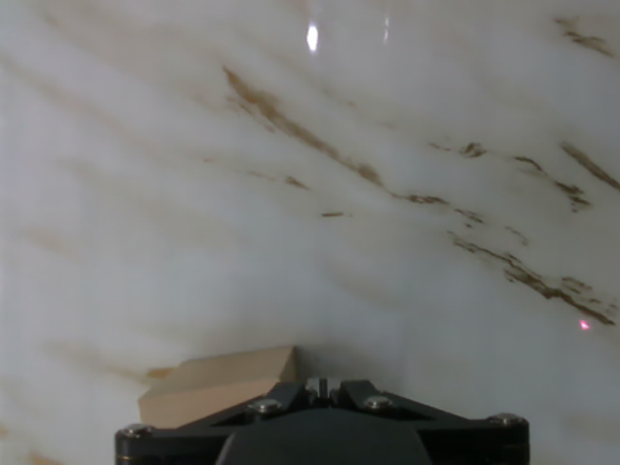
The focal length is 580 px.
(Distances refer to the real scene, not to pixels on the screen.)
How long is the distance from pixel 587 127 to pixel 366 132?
0.341 ft

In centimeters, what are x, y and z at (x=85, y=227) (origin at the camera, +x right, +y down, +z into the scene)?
(-10.8, -0.2, 28.7)

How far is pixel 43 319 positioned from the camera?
0.950 ft

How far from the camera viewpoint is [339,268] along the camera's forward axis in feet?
0.918

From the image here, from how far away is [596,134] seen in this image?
271 millimetres

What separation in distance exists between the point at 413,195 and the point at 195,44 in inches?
5.02

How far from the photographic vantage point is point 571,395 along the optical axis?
10.78 inches

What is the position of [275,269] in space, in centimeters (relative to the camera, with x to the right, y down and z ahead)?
(-1.6, 1.8, 28.2)

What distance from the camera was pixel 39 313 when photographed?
29.0 centimetres

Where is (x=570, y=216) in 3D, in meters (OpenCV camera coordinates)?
(0.123, -0.008, 0.272)

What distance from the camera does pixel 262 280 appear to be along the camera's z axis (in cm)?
28.2

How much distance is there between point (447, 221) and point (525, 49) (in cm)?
8.9

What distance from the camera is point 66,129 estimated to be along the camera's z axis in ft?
0.943

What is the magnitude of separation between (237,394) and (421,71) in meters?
0.168

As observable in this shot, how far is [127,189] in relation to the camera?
28.6 centimetres

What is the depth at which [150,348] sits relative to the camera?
286mm

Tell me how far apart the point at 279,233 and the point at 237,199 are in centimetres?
2.6

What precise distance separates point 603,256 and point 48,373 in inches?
10.70
